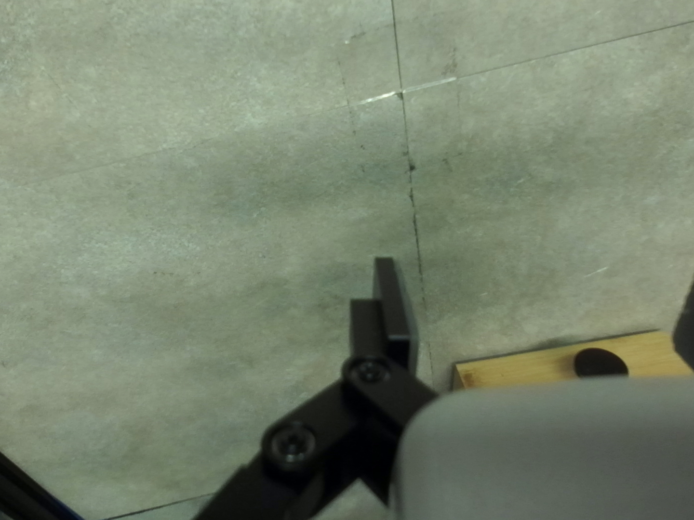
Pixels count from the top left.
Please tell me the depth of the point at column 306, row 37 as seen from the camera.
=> 21.0 centimeters
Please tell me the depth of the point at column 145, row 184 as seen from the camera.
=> 24.0 centimeters
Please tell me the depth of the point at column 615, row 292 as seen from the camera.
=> 34.4 centimeters
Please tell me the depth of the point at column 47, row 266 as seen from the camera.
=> 26.0 centimeters
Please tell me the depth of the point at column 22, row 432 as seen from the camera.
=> 34.1 centimeters
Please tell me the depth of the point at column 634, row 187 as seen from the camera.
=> 29.0 centimeters
